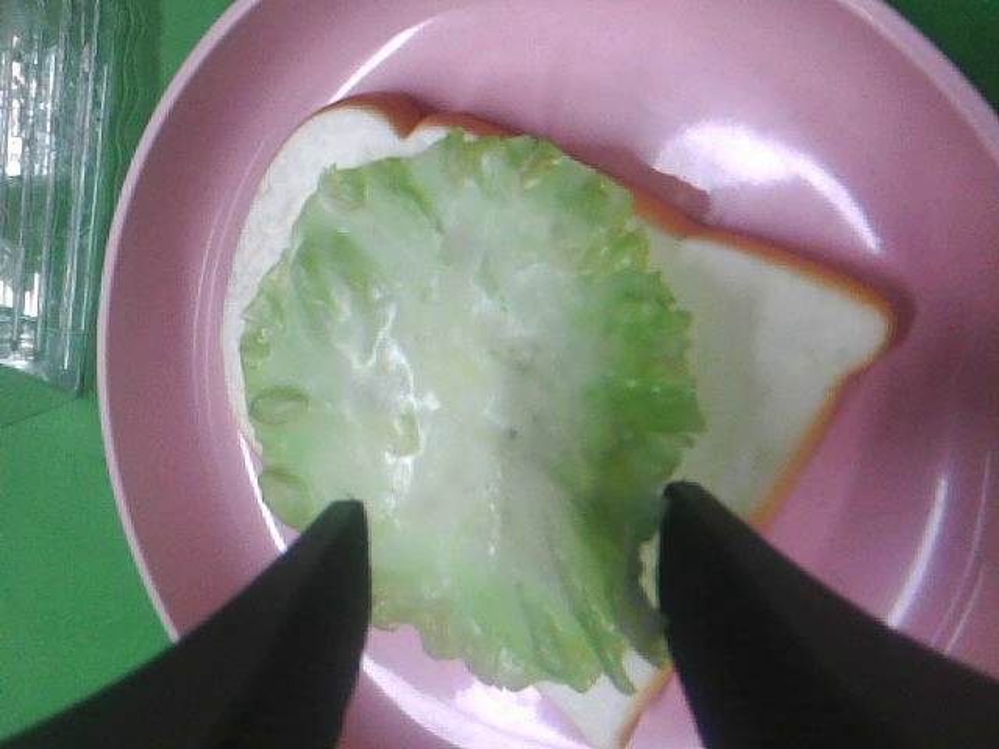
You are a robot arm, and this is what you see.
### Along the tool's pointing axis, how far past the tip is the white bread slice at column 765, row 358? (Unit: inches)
1.2

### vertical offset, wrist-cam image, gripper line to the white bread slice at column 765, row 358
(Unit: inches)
up by 0.7

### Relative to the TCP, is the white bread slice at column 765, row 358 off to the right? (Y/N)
Y.

